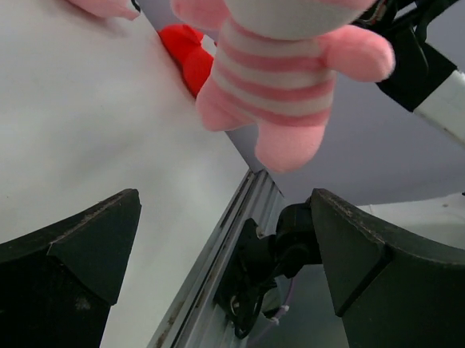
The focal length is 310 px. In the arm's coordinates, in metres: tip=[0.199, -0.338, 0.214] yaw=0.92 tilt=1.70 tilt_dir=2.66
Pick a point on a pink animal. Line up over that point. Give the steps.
Pink animal: at (280, 17)
Where the gripper would land: (16, 318)
Gap right in the image: about -0.037 m (measured parallel to the ground, though from here the point appears right of the landing spot)
Gap up in the image: about 0.046 m
Image right, in the arm's axes = (cos(yaw), sin(yaw)) = (cos(0.92), sin(0.92)) = (0.606, 0.796)
Image up, in the arm's axes = (-sin(yaw), cos(yaw)) = (-0.796, 0.606)
Move = gap right * image right + gap up * image up = -0.037 * (0.606, 0.796) + 0.046 * (-0.796, 0.606) = (-0.059, -0.002) m
New position = tip + move = (0.199, -0.338) + (-0.059, -0.002) = (0.140, -0.340) m
Distance to move = sqrt((-0.059)^2 + (-0.002)^2) = 0.059 m
Already lined up (within 0.02 m)? 0.059 >= 0.02, so no
